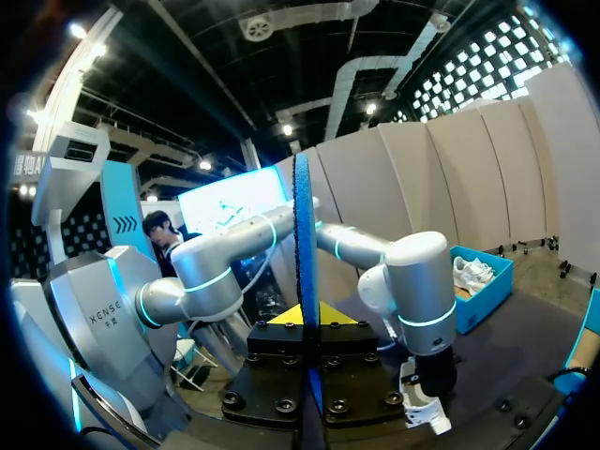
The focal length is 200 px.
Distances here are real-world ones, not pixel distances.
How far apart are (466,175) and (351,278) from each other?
1.84 meters

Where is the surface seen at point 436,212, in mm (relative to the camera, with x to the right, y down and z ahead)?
(1382, -206, 1911)

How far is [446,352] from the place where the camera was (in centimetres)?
24.1

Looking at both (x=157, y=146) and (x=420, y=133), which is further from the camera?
(x=157, y=146)

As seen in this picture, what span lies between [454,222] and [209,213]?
274.4 centimetres

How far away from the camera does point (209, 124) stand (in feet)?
12.79

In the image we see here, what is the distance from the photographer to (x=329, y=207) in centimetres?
200.8

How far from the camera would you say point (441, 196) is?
1927 mm

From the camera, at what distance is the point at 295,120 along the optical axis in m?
5.21

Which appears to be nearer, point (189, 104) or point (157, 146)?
point (189, 104)

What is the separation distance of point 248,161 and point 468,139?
16.655ft

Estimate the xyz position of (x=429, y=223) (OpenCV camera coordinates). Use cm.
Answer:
(126.7, -7.7, 189.0)

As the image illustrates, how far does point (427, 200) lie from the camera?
1.87m

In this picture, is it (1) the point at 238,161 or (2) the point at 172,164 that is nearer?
(2) the point at 172,164

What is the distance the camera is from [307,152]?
76.95 inches

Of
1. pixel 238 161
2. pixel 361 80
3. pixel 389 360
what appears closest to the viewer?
pixel 389 360

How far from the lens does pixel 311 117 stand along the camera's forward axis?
5.22 metres

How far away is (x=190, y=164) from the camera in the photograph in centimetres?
462.6

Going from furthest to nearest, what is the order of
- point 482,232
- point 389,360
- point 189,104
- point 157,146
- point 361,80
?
point 361,80
point 157,146
point 189,104
point 482,232
point 389,360

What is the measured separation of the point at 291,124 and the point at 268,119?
0.69m

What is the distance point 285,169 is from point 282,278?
1260 millimetres

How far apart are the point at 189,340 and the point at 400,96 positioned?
23.660ft

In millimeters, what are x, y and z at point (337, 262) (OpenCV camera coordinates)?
(249, 335, 2076)
